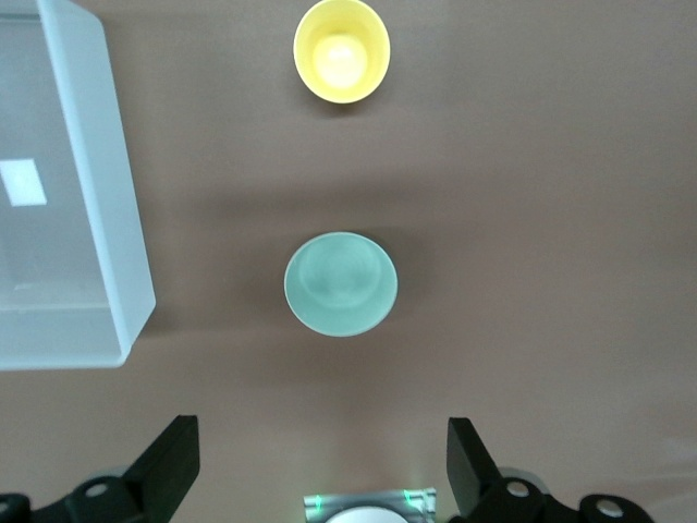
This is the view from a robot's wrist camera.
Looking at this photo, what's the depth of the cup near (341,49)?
About 40.7 centimeters

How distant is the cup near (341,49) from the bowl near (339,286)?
About 25.2 centimeters

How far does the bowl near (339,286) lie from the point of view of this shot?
About 50.2 centimeters

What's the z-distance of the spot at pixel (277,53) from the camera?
About 40.8 centimeters

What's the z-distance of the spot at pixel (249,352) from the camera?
About 53.4 centimeters

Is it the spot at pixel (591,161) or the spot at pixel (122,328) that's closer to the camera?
The spot at pixel (122,328)

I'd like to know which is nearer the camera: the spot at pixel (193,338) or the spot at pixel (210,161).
The spot at pixel (210,161)

